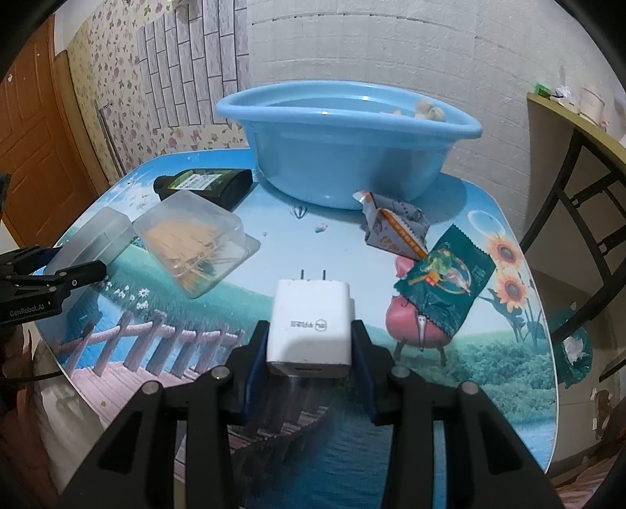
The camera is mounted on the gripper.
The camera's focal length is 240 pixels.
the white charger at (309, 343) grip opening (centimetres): 4
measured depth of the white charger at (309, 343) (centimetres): 10
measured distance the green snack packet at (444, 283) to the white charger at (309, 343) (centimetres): 10
